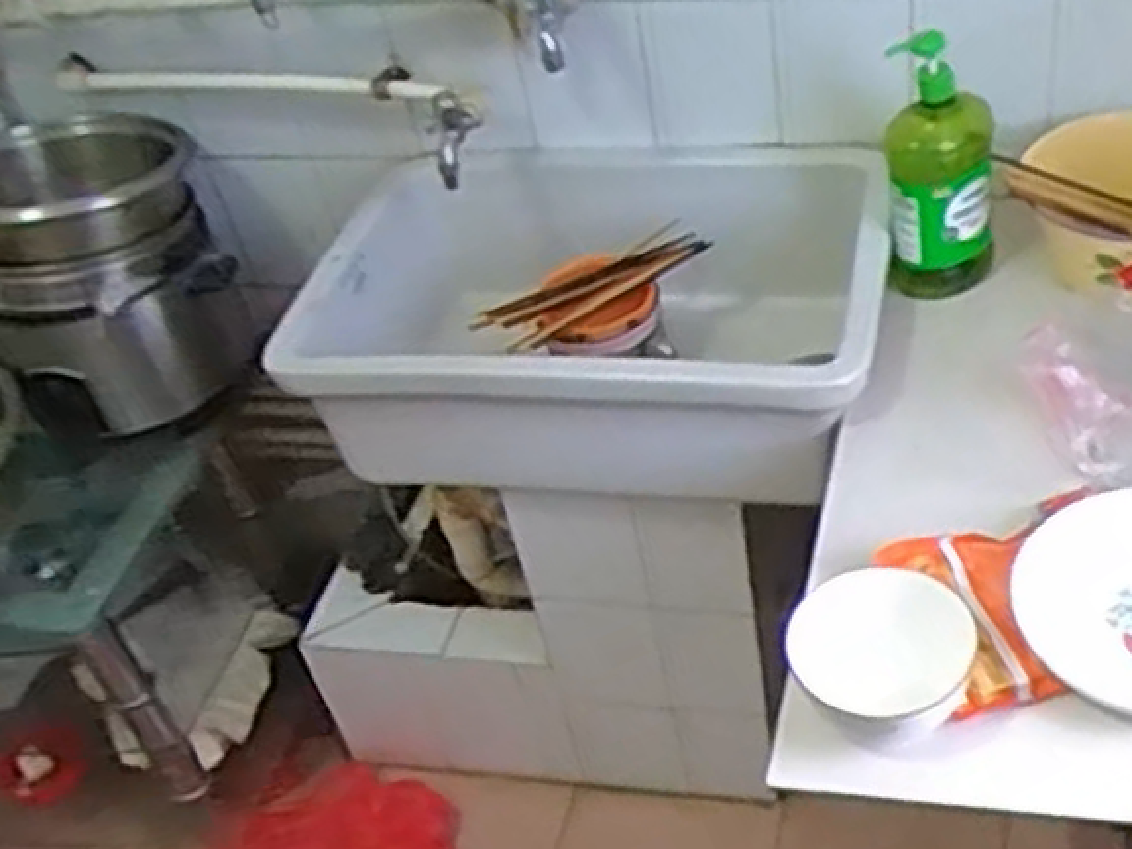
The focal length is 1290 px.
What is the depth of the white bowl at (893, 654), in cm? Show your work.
Edge pixels: (784, 646), (977, 646)
Physical span ≈ 14.3 cm
Span in pixels = 977 − 784 = 193 px
Distance = focal length × physical span / span in pixels = 1290 × 14.3 / 193 = 95.6 cm
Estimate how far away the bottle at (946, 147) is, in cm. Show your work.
Edge pixels: (937, 30), (937, 298)
Physical span ≈ 27.5 cm
Span in pixels = 298 − 30 = 268 px
Distance = focal length × physical span / span in pixels = 1290 × 27.5 / 268 = 132.4 cm
